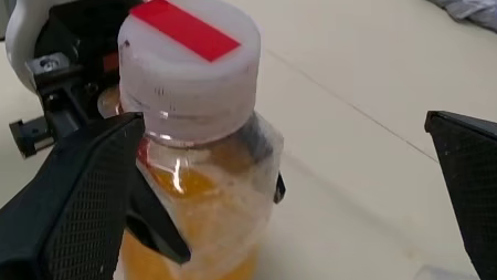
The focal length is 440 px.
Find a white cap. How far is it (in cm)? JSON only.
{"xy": [194, 100], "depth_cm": 12.3}
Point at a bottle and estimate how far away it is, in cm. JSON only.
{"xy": [209, 153], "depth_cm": 13.6}
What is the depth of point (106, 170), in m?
0.078
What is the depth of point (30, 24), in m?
0.169
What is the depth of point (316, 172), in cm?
31.6
